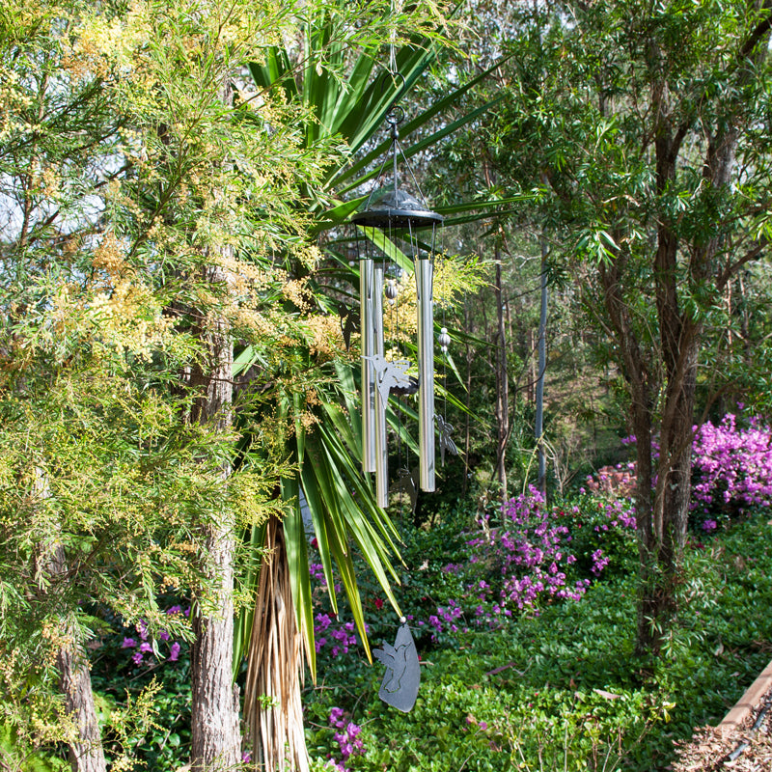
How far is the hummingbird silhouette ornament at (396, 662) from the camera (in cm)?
240.0
